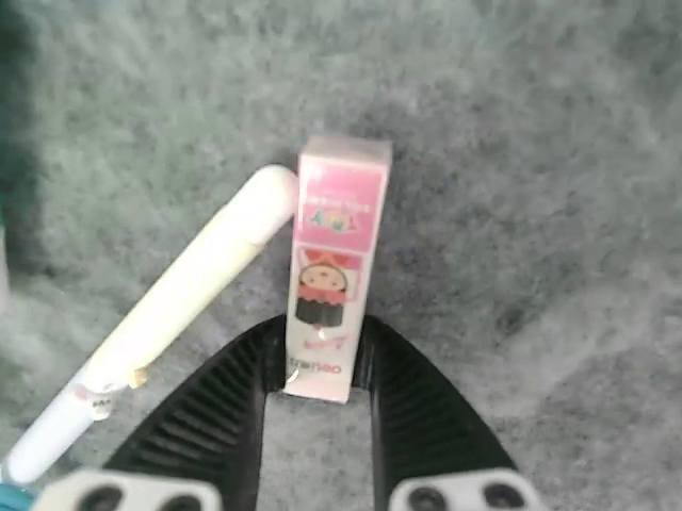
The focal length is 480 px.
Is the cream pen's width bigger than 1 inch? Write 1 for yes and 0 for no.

0

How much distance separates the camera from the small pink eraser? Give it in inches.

Its depth is about 3.7 inches.

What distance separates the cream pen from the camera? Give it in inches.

About 4.3 inches.

